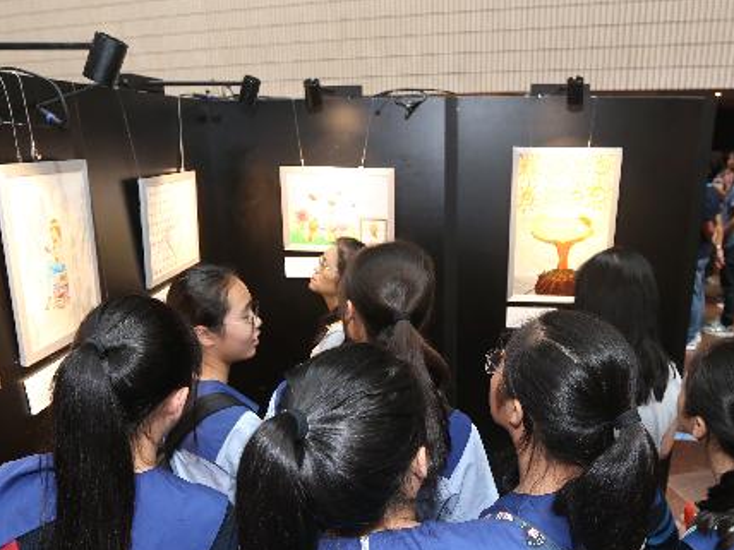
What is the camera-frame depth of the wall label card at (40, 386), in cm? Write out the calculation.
Edges: (49, 361), (33, 415)
Actual size parallel to the image plane ≈ 21.7 cm
Apparent size = √((49 − 33)² + (415 − 361)²) = 56 px
Focal length ≈ 640 px
Distance from the camera = focal length × actual size / apparent size = 640 × 21.7 / 56 = 248.0 cm
